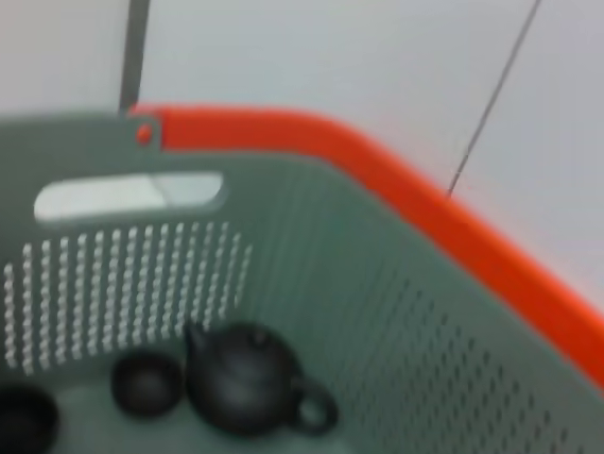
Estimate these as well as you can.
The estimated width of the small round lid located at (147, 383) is 0.046 m.
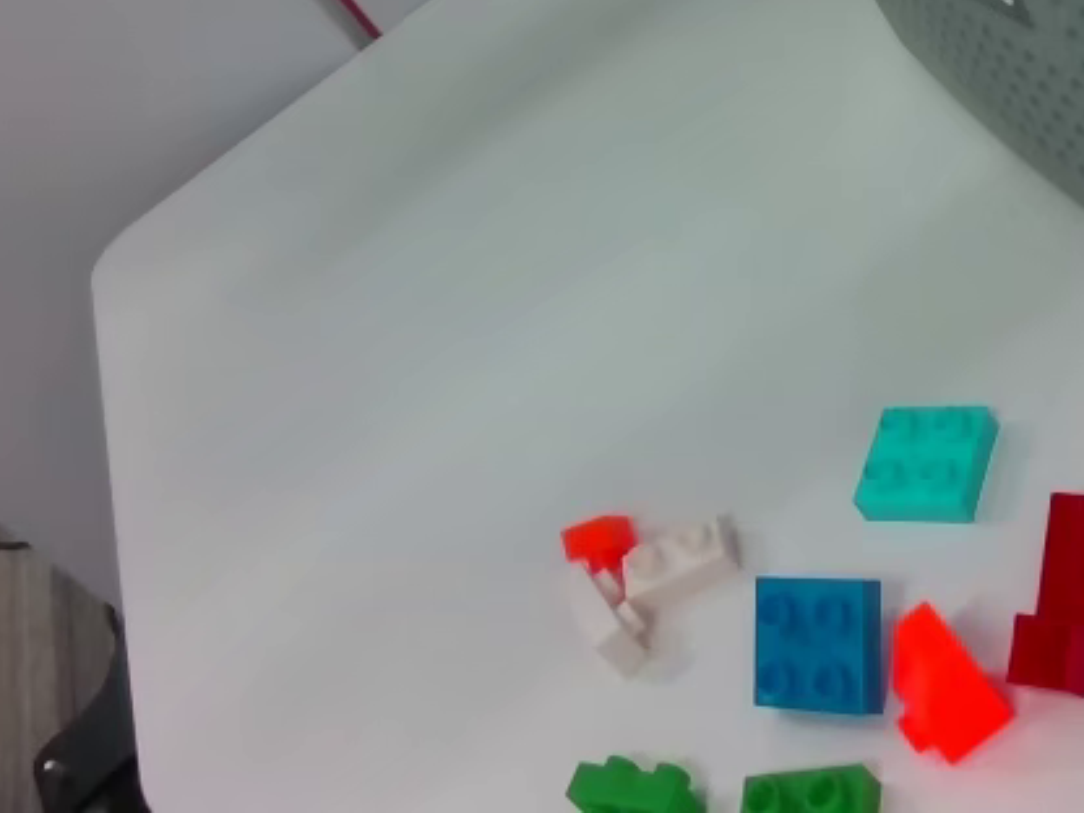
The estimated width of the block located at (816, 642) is 0.032 m.
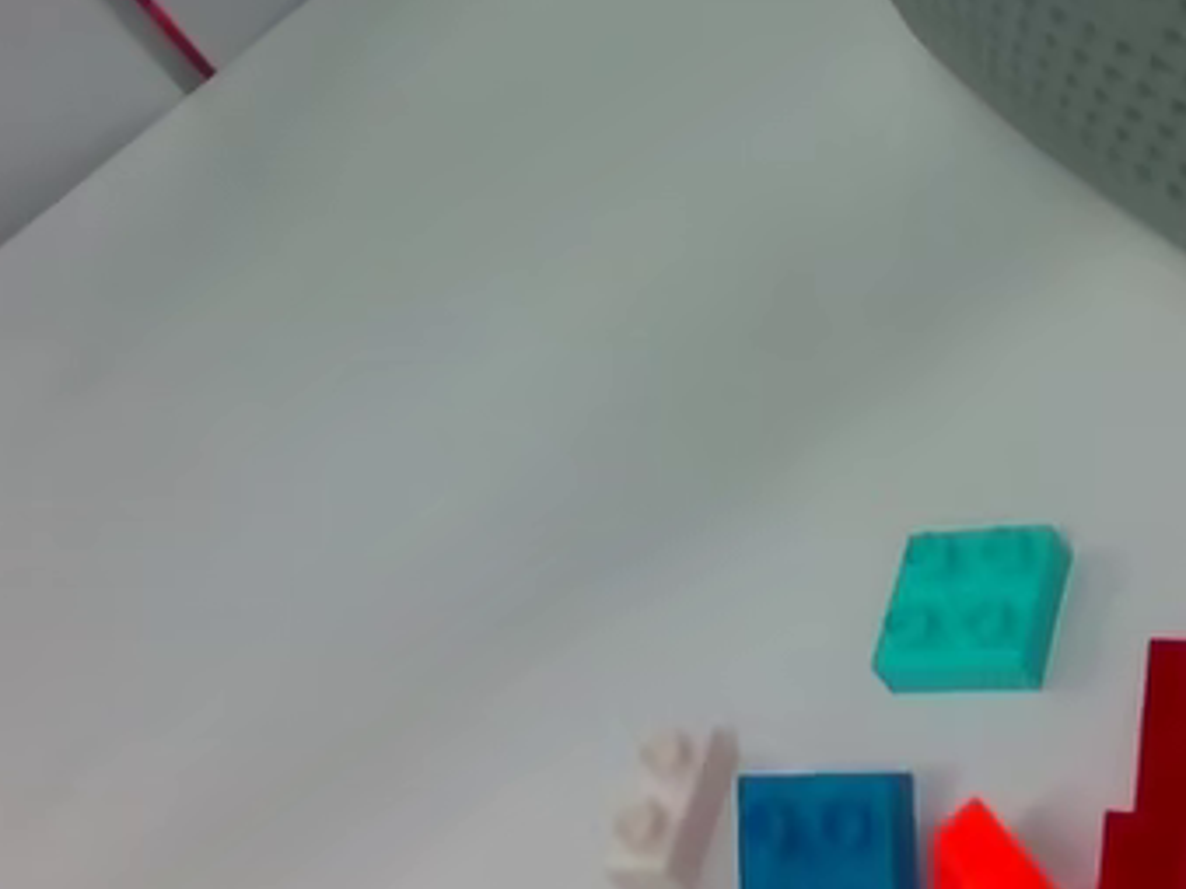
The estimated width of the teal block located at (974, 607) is 0.033 m.
